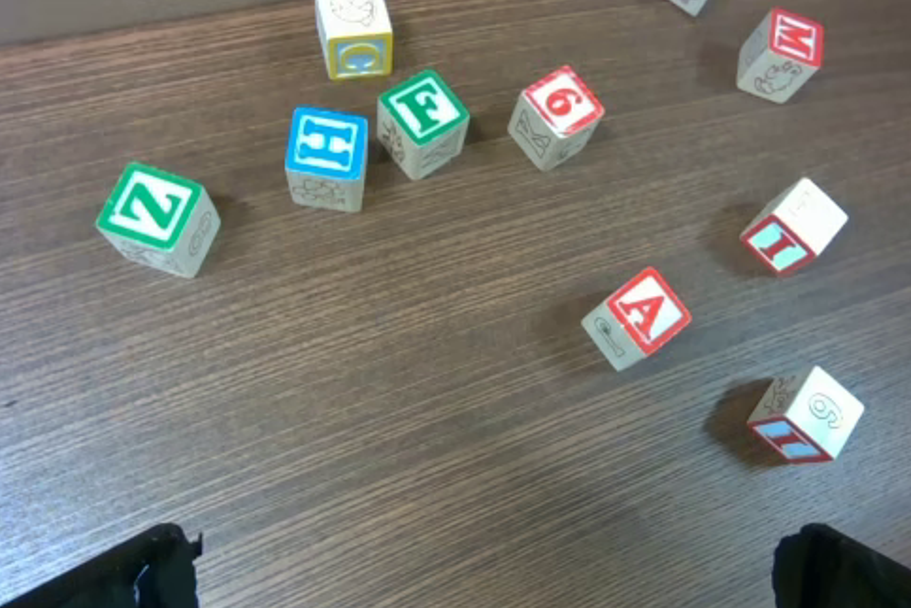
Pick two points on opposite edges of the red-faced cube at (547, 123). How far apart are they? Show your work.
Actual size ≈ 3.9 cm
Edge pixels: (520, 146), (587, 91)
Size in pixels = √((587 - 520)² + (146 - 91)²) = 87 px
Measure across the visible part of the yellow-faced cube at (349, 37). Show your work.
Actual size ≈ 3.0 cm
Edge pixels: (322, 40), (391, 33)
Size in pixels = √((391 - 322)² + (40 - 33)²) = 69 px
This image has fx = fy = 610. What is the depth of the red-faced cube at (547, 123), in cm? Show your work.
Distance = focal length × actual size / size in pixels = 610 × 3.9 / 87 = 27.3 cm
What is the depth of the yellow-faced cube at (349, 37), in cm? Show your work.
Distance = focal length × actual size / size in pixels = 610 × 3.0 / 69 = 26.5 cm
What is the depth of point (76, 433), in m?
0.228
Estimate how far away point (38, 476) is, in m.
0.223
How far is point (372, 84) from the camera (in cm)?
29.1
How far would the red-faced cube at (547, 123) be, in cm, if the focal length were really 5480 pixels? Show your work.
Distance = focal length × actual size / size in pixels = 5480 × 3.9 / 87 = 245.7 cm
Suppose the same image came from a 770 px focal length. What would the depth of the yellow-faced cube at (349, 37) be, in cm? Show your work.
Distance = focal length × actual size / size in pixels = 770 × 3.0 / 69 = 33.5 cm
